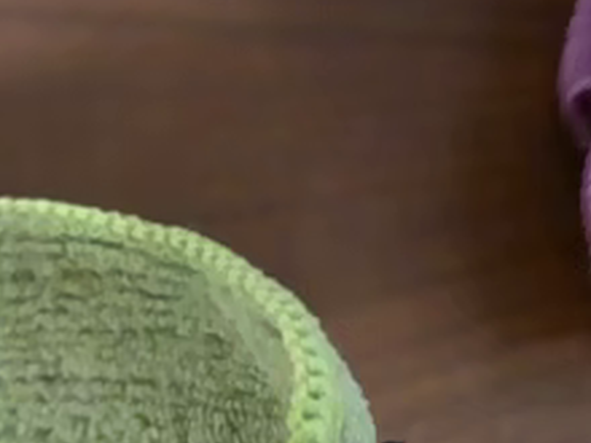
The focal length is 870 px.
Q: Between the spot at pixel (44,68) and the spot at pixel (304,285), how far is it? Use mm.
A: approx. 67 millimeters
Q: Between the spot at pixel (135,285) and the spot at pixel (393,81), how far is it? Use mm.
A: approx. 93 millimeters
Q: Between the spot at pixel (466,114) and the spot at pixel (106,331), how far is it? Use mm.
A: approx. 106 millimeters
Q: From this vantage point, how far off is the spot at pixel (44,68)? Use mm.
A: approx. 173 millimeters
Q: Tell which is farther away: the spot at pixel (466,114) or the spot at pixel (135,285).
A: the spot at pixel (466,114)
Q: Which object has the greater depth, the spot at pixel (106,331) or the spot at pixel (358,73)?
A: the spot at pixel (358,73)
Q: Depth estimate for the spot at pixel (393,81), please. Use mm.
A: approx. 194 millimeters
